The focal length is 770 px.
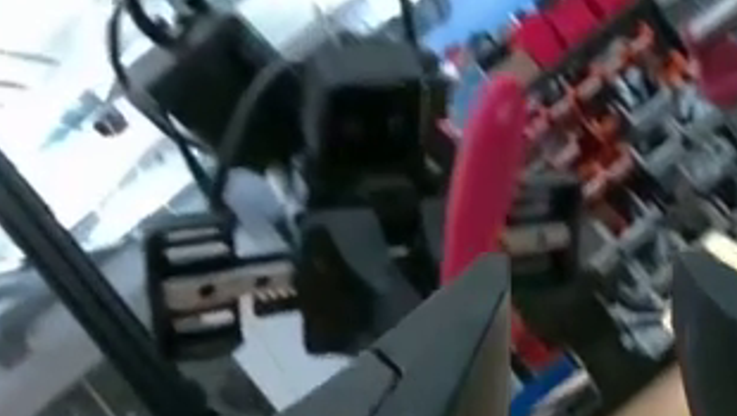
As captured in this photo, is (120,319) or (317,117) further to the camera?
(120,319)

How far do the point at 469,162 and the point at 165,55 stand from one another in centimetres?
20.0

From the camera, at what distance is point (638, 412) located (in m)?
0.721

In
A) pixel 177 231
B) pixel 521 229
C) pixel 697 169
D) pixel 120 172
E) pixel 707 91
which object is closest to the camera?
pixel 177 231

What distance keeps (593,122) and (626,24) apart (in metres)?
0.349

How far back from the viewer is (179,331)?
31.9cm

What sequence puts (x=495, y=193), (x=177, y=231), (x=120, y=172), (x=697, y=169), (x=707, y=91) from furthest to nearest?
(x=120, y=172) → (x=697, y=169) → (x=707, y=91) → (x=177, y=231) → (x=495, y=193)

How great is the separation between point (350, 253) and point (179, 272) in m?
0.067

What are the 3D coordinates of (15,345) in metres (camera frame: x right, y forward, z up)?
(-2.044, 5.082, -0.802)

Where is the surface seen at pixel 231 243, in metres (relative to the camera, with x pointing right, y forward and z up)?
(-0.050, 0.312, -0.013)

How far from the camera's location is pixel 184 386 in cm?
82.1

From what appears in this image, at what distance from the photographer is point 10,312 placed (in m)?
5.083

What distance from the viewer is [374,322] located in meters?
0.293

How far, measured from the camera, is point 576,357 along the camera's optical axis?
0.767m

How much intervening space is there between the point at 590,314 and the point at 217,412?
1.256ft

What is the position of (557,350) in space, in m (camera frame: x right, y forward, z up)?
(0.193, 0.776, -0.146)

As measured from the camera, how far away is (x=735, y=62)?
60.4 cm

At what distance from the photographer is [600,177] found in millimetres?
2513

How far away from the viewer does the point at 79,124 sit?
455.7cm

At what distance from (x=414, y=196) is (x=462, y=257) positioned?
0.341 ft

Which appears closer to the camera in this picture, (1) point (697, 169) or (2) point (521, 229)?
(2) point (521, 229)

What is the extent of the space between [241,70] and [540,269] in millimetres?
165

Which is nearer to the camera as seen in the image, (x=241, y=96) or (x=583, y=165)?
(x=241, y=96)
